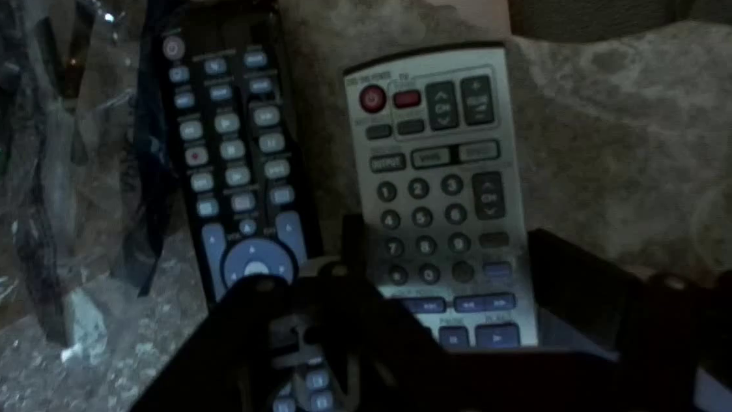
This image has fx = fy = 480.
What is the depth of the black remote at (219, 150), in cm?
17.5
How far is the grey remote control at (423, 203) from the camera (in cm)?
15.1
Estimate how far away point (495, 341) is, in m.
0.153
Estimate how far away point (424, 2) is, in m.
0.181
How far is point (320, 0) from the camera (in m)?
0.184
